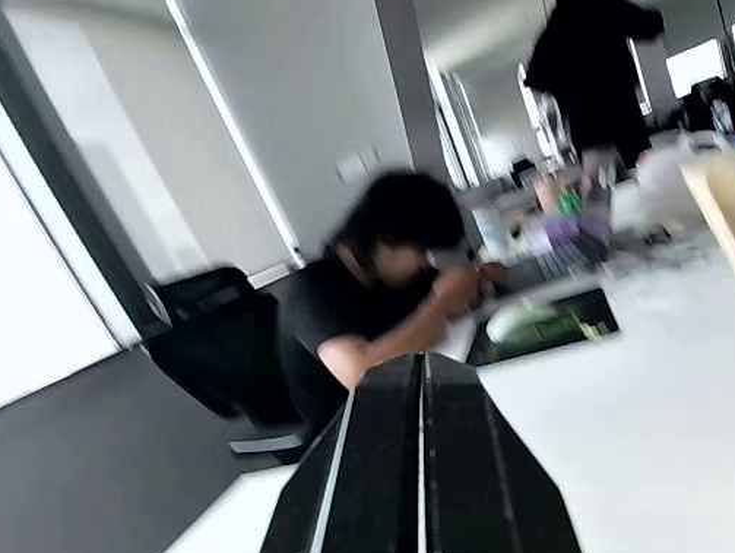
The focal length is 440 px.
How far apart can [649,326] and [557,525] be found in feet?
2.042

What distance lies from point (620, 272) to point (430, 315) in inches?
14.67

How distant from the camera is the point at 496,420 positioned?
6.4cm

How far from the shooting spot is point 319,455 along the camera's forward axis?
6.3 cm

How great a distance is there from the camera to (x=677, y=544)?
254 mm

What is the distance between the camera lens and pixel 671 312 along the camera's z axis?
22.40 inches

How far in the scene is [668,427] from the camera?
360 millimetres

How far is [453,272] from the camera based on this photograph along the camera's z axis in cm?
97.2

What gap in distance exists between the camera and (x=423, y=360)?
88mm

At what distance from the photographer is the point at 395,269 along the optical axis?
3.187 feet

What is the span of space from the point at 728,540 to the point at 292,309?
78.5 centimetres

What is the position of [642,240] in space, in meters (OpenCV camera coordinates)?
(0.606, -0.081, 0.939)

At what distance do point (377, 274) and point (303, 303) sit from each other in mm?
180

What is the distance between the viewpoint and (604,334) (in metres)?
0.590

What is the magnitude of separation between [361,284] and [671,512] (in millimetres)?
752

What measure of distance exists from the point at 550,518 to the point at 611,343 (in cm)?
59.4

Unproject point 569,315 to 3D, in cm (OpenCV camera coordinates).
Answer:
(34.0, 6.4, 71.2)

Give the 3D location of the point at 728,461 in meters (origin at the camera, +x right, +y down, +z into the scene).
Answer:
(0.277, 0.140, 0.298)
